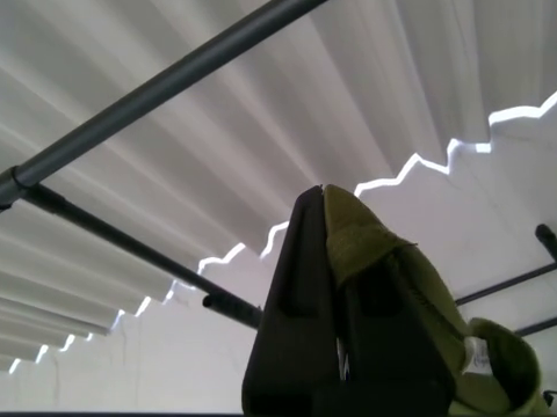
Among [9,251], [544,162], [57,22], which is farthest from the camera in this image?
[9,251]

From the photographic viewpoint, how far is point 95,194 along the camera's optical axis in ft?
4.25

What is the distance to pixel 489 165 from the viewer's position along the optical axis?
1321 millimetres

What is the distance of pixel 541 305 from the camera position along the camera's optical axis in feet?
3.41

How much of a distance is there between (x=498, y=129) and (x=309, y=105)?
75.6 centimetres

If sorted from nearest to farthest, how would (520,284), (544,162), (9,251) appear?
(520,284) < (544,162) < (9,251)

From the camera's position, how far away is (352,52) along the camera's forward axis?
3.410 ft

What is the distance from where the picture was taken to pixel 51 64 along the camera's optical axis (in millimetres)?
936

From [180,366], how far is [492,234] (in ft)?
4.30

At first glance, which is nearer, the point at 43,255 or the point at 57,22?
the point at 57,22

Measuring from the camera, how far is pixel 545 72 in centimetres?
118.3

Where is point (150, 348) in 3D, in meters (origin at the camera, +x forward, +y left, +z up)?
(1.699, 0.575, -0.632)

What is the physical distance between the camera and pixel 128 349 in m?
1.76

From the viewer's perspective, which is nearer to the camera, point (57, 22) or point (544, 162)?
point (57, 22)

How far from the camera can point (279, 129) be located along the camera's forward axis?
119.7 cm

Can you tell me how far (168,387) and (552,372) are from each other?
1.36 meters

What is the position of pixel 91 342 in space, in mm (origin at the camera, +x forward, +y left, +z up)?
(1917, 947, -681)

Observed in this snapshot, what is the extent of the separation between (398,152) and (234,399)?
1.09 meters

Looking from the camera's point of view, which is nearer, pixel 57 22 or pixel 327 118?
pixel 57 22

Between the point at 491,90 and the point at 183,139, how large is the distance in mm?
1027

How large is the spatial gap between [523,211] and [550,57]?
1.637 ft

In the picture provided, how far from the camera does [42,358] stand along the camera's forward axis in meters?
2.04

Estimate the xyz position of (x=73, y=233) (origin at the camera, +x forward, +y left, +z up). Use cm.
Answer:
(139.6, 75.0, -9.2)
